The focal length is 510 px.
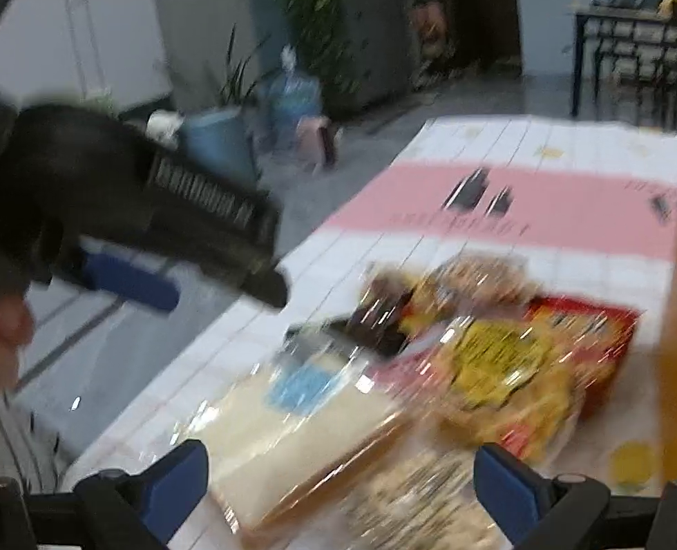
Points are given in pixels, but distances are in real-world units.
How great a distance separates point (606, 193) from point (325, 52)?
2.735 meters

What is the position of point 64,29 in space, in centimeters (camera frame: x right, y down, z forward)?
(-101.2, -93.8, 158.0)

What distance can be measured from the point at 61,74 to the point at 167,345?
3.881ft

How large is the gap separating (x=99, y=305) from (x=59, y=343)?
0.199 m

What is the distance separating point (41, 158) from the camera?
10.5 centimetres

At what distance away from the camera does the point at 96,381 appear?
108.6 centimetres

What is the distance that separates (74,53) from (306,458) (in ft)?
6.389

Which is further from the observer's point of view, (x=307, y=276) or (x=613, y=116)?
(x=613, y=116)

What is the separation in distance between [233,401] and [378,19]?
3.648 metres

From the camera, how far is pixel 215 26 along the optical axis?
230.6 cm

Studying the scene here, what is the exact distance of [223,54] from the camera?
7.829 feet

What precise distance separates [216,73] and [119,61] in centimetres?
59.5

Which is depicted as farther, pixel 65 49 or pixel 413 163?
pixel 65 49

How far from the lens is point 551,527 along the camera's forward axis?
0.070m

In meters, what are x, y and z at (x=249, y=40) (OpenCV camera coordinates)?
(-0.473, -1.266, 2.558)

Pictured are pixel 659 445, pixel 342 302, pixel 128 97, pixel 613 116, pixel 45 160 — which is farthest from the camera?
pixel 613 116

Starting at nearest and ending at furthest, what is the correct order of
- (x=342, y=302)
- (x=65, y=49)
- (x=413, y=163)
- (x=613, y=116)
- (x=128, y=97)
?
(x=342, y=302), (x=413, y=163), (x=65, y=49), (x=128, y=97), (x=613, y=116)

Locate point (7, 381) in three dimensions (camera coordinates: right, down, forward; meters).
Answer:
(-0.098, 0.029, 0.128)

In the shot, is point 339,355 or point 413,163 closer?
point 339,355

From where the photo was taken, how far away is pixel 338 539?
226 mm

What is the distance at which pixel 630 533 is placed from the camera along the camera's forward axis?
0.075 m

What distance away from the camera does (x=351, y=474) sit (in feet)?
0.805

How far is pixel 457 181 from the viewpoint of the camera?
2.310 ft
